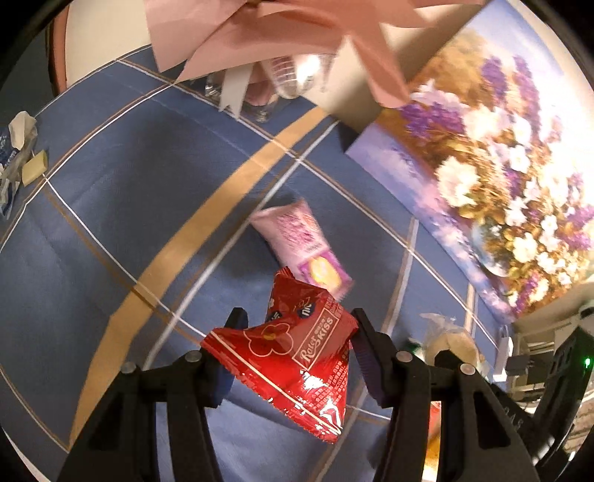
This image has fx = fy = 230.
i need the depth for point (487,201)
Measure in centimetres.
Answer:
25.2 centimetres
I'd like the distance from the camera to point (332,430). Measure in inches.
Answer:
3.0 inches
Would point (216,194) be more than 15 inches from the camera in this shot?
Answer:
No
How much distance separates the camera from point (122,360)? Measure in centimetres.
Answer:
12.9 centimetres
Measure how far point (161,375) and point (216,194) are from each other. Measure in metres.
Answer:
0.182 metres
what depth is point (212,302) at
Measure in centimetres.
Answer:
17.9 centimetres
